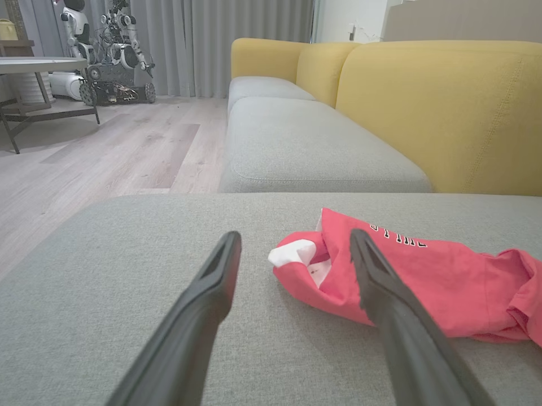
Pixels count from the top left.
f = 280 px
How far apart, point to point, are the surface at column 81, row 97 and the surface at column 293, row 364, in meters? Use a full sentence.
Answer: The Euclidean distance from the surface at column 81, row 97 to the surface at column 293, row 364 measures 3.410m.
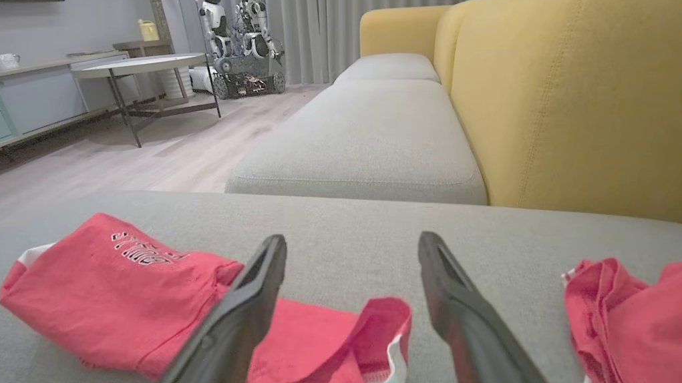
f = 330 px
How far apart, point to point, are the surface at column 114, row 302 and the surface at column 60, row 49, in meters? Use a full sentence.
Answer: The Euclidean distance from the surface at column 114, row 302 to the surface at column 60, row 49 measures 3.166m.
